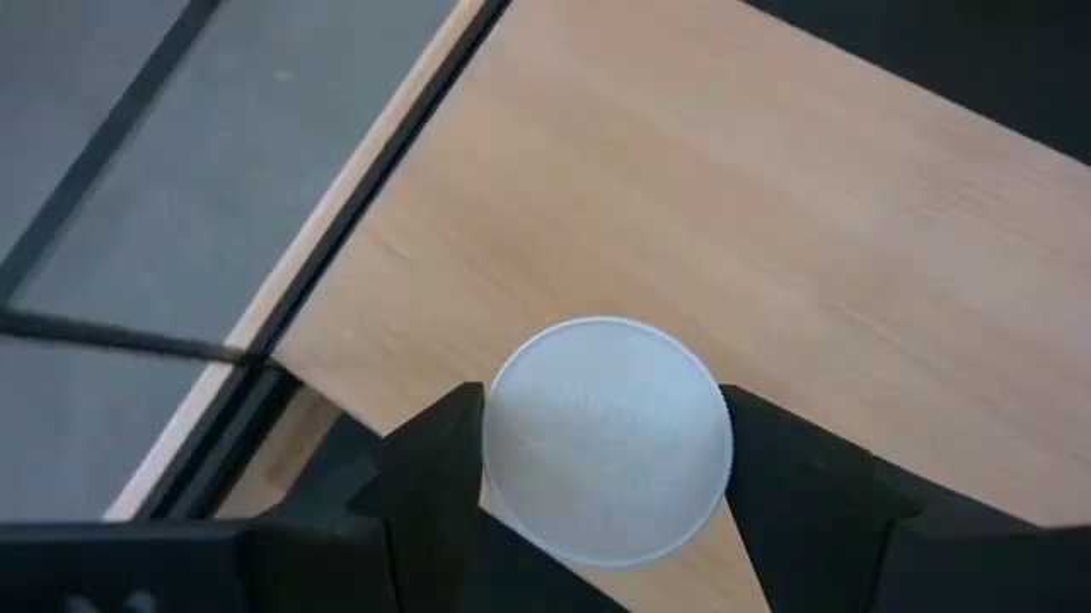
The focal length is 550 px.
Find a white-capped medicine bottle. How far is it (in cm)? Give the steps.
Pixel: (609, 438)
Endpoints: (608, 317), (608, 567)
Span in the image = 567 - 317 = 250 px
Real span ~ 4.3 cm
Depth = focal length * real span / span in the image = 550 * 4.3 / 250 = 9.5 cm
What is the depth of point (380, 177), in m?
0.217
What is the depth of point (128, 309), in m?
1.146
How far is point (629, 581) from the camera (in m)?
0.169
